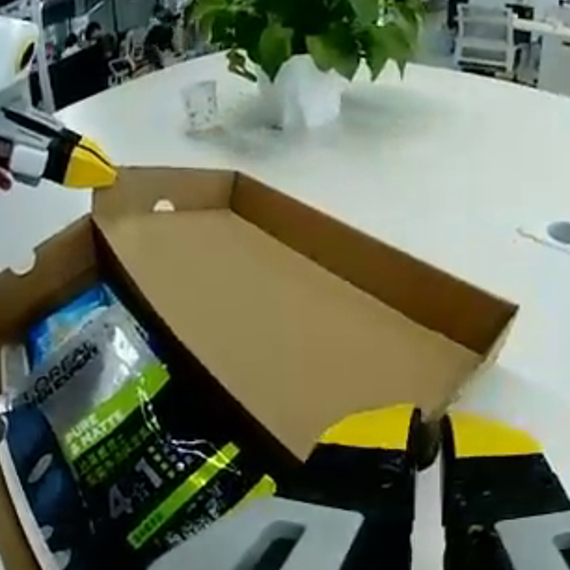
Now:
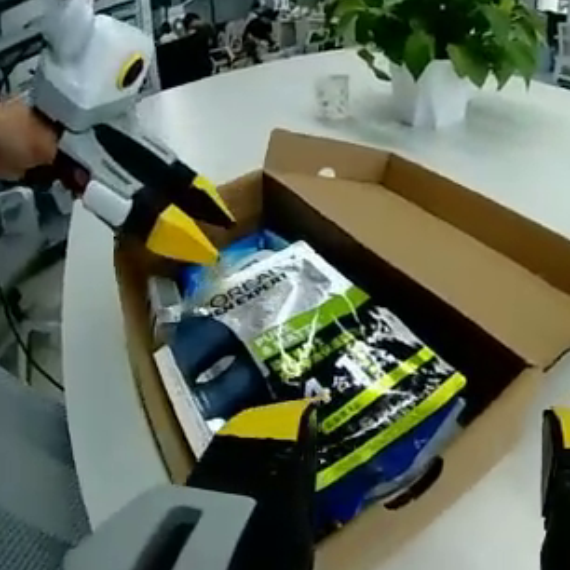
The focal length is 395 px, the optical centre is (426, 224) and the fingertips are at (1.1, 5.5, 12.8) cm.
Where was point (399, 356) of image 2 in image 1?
[205, 451]
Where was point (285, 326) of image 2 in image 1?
[92, 418]
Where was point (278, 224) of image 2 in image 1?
[112, 277]
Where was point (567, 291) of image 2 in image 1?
[437, 329]
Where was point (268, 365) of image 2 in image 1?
[77, 467]
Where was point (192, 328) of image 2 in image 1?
[20, 419]
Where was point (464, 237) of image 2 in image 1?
[317, 270]
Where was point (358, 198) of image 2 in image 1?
[196, 237]
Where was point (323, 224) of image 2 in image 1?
[134, 283]
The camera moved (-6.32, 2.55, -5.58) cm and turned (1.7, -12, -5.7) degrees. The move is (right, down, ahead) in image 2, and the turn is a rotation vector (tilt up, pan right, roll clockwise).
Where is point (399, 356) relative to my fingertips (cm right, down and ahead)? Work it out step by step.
Match in image 1: (205, 451)
Lens distortion: too large to triangulate
Estimated depth ≈ 19.4 cm
Right of the camera ≈ -1.4 cm
Down from the camera ≈ 6.8 cm
Offset = (right, down, depth) − fingertips = (-1.4, 6.8, 19.4) − (1.1, 5.5, 12.8) = (-2.5, 1.3, 6.6) cm
Between the fingers? no
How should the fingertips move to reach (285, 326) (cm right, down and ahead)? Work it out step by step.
Match in image 1: (92, 418)
Lens distortion: too large to triangulate
Estimated depth ≈ 20.6 cm
Right of the camera ≈ -7.9 cm
Down from the camera ≈ 5.8 cm
Offset = (right, down, depth) − fingertips = (-7.9, 5.8, 20.6) − (1.1, 5.5, 12.8) = (-9.0, 0.3, 7.8) cm
Between the fingers? no
